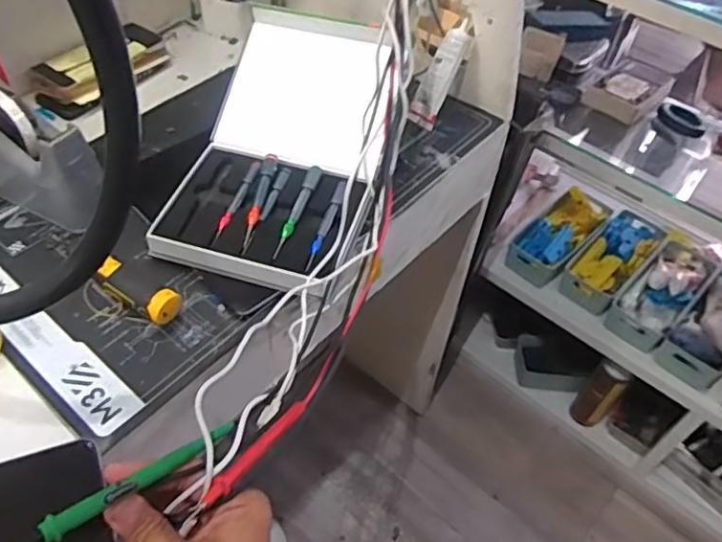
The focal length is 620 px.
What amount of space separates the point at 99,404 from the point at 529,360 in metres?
1.045

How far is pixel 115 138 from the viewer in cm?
28.7

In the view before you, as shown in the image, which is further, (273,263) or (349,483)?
(349,483)

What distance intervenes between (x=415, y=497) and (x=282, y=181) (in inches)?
31.95

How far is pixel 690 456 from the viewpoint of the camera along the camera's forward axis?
1.220 m

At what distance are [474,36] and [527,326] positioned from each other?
78.9 centimetres

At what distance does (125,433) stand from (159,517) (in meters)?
0.156

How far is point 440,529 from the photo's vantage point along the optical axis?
1.195 m

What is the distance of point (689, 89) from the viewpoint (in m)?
1.753

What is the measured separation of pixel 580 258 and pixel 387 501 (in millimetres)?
592

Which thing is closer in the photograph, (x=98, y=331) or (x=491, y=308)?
(x=98, y=331)

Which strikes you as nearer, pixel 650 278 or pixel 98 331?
pixel 98 331

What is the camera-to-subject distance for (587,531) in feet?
3.966

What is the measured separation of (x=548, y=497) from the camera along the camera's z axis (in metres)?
1.251

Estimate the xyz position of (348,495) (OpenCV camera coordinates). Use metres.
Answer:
(-0.025, 0.440, 1.216)

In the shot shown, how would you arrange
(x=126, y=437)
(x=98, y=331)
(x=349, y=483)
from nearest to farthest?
1. (x=126, y=437)
2. (x=98, y=331)
3. (x=349, y=483)

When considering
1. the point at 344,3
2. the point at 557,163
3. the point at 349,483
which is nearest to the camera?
the point at 344,3

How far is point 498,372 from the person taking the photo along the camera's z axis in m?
1.387

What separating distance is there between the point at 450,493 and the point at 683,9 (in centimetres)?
91.2

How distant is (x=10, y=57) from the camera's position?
0.698 meters

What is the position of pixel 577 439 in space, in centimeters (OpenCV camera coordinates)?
(44.5, 34.7, 130.8)

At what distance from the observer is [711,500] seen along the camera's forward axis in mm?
1202

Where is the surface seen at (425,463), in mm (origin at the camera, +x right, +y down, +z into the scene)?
(128, 386, 1251)
